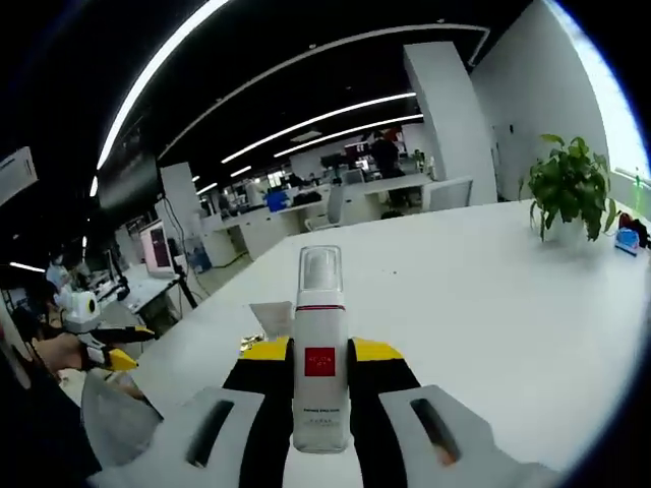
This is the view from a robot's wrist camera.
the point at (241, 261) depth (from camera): 3.78 metres
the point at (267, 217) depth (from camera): 2.93 metres
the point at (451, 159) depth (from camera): 2.19 metres
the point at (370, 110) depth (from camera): 4.73 metres
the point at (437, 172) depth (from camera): 2.63 metres
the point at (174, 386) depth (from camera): 0.33 metres
